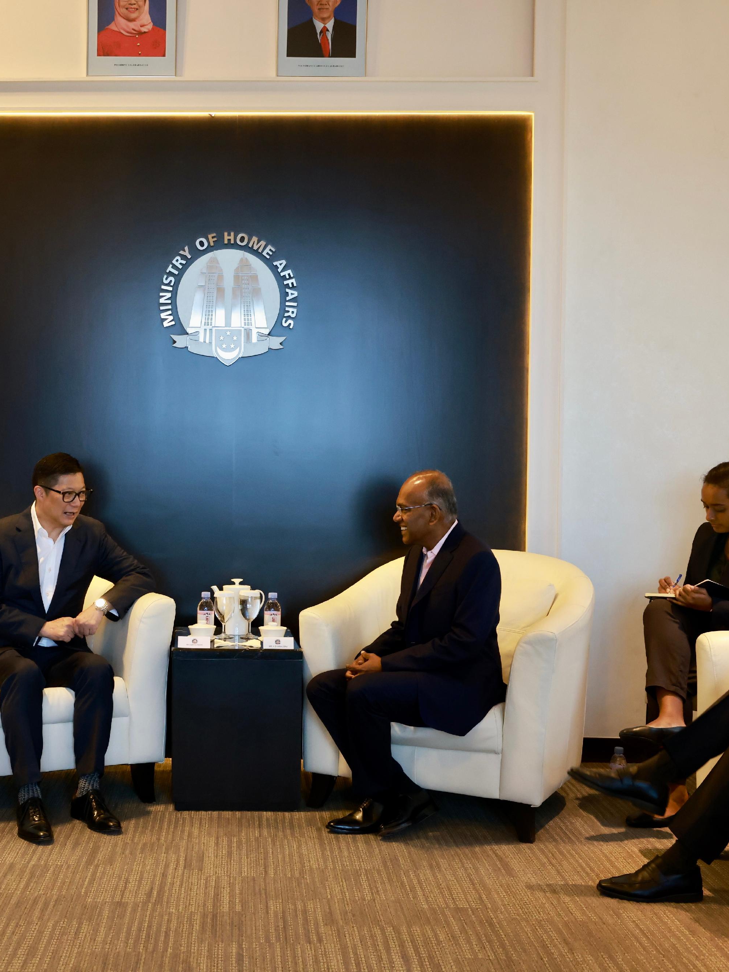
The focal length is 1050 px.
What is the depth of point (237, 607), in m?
4.402
